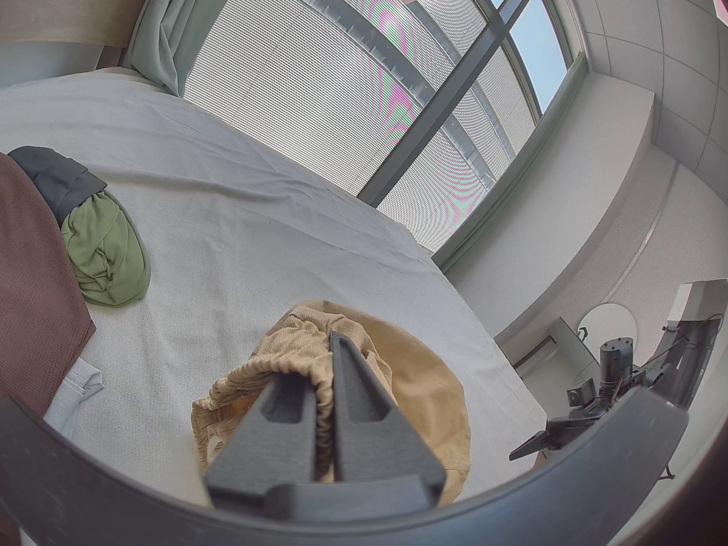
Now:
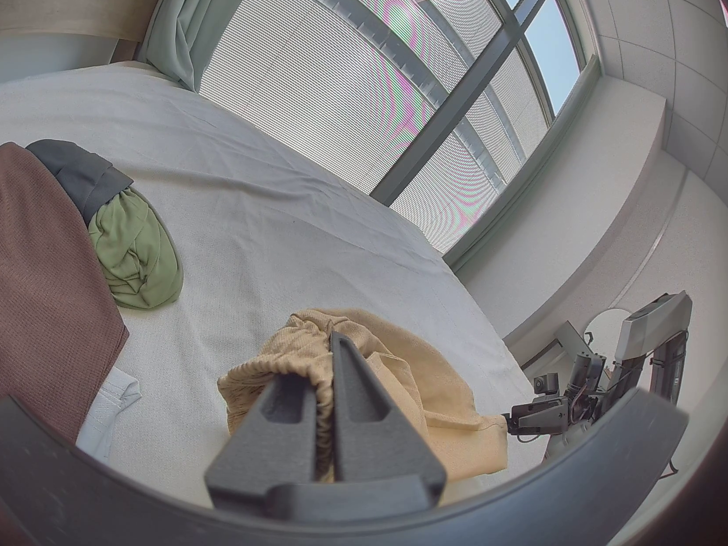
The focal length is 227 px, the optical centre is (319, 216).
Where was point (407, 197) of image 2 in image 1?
[395, 196]
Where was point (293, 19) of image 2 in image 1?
[276, 22]
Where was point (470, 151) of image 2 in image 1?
[459, 149]
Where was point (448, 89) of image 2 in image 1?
[435, 88]
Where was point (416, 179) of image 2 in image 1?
[403, 179]
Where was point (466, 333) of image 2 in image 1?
[453, 333]
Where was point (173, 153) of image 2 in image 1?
[150, 157]
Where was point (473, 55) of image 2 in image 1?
[460, 54]
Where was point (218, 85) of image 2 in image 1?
[204, 89]
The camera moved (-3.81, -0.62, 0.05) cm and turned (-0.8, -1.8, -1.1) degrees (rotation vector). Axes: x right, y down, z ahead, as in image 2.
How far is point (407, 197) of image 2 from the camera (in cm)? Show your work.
In image 1: (395, 196)
Lens distortion: small
Without the rotation = (395, 196) rotated by (0.8, 1.8, 1.1) degrees = (404, 194)
Parallax in x = 404 - 407 = -3 px, too small to triangulate
Depth ≈ 150.7 cm
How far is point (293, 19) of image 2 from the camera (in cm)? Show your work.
In image 1: (276, 22)
Lens distortion: too large to triangulate
Depth ≈ 84.5 cm
